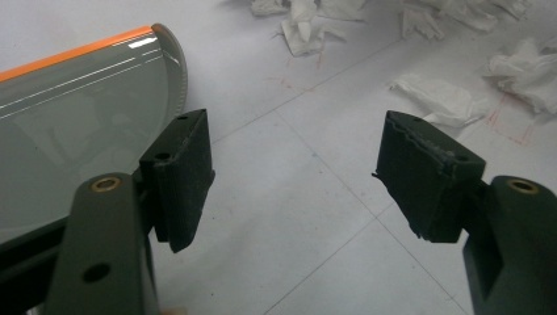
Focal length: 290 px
the dustpan at pixel 71,110 camera distance (centimeters): 18
range to the point at 287,159 (centimeters): 17
range to the point at 313,75 (centimeters): 21
